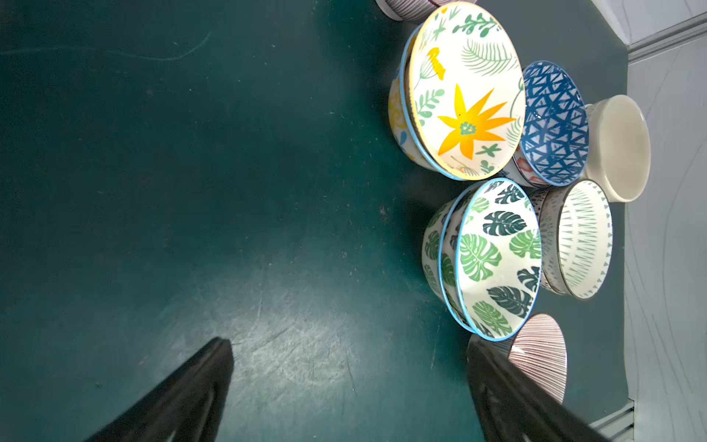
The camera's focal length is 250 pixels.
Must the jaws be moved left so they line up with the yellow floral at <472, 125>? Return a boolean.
False

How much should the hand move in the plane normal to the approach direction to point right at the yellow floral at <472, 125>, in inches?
right 4.4, then up 2.1

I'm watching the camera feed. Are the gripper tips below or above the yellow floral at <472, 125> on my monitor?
Below

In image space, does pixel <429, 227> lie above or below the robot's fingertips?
Above

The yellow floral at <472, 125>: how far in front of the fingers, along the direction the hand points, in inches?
7.0

